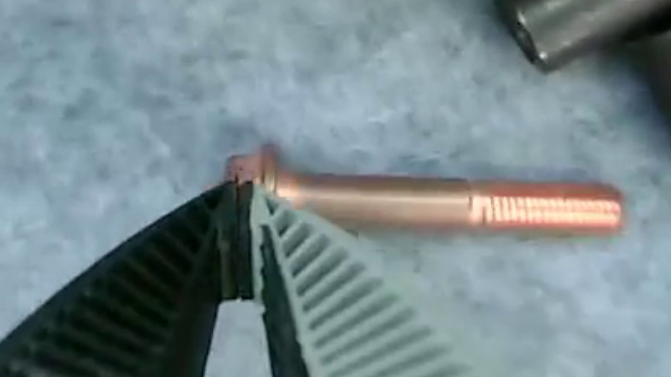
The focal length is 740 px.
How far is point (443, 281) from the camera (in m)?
0.149
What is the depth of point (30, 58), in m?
0.137
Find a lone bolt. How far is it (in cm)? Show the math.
Location: (445, 205)
Endpoints: (231, 177), (623, 221)
Span in the image = √((623 − 231)² + (221 − 177)²) = 394 px
Real span ≈ 7.3 cm
Depth = focal length × real span ÷ span in the image = 740 × 7.3 ÷ 394 = 13.7 cm
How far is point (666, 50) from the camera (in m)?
0.120
